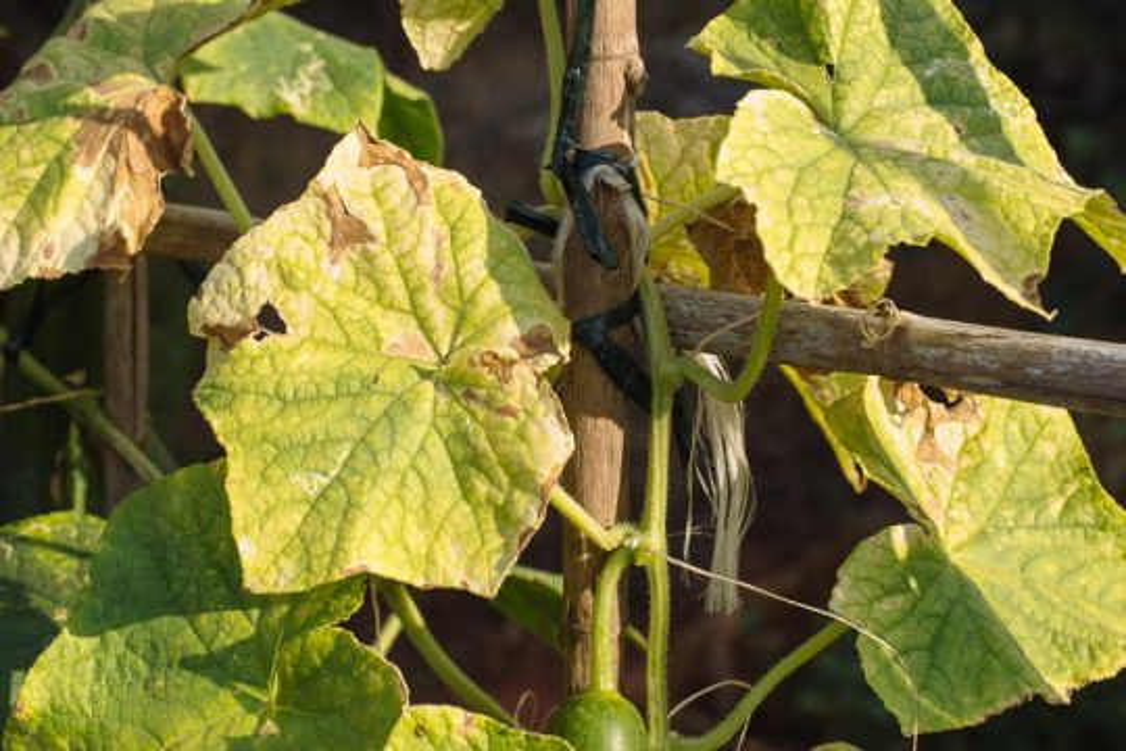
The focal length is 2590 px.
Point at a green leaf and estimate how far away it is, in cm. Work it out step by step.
Position in the image: (382, 382)
Endpoints: (361, 132), (395, 578)
Apparent size = √((395 - 361)² + (578 - 132)²) = 447 px
Actual size ≈ 16.6 cm
Depth = focal length · actual size / apparent size = 2590 · 16.6 / 447 = 96.2 cm
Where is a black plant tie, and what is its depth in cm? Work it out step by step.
Position in the image: (614, 351)
Endpoints: (597, 313), (647, 412)
Apparent size = √((647 - 597)² + (412 - 313)²) = 111 px
Actual size ≈ 4.4 cm
Depth = focal length · actual size / apparent size = 2590 · 4.4 / 111 = 102.7 cm
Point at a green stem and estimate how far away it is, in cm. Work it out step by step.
Position in the image: (438, 653)
Endpoints: (380, 583), (511, 724)
Apparent size = √((511 - 380)² + (724 - 583)²) = 192 px
Actual size ≈ 8.3 cm
Depth = focal length · actual size / apparent size = 2590 · 8.3 / 192 = 112.0 cm
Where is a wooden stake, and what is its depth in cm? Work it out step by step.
Position in the image: (126, 370)
Endpoints: (111, 507), (136, 257)
Apparent size = √((136 - 111)² + (507 - 257)²) = 251 px
Actual size ≈ 13.4 cm
Depth = focal length · actual size / apparent size = 2590 · 13.4 / 251 = 138.3 cm
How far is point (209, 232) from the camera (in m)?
1.206
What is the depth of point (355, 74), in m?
1.453
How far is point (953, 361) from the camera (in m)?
0.980
